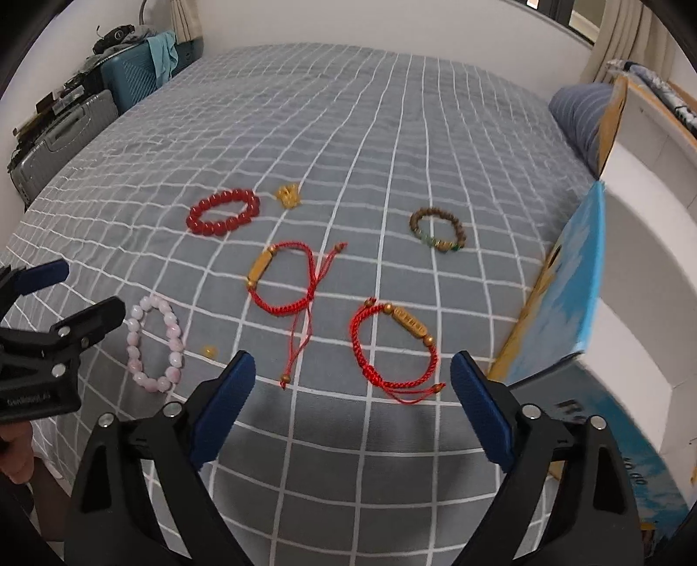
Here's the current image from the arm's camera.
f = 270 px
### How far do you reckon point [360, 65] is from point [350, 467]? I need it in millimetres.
942mm

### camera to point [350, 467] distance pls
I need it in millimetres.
138mm

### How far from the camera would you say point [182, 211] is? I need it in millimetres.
246mm

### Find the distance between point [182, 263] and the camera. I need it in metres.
0.209m

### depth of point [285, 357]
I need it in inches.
6.9in

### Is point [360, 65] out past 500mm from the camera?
yes

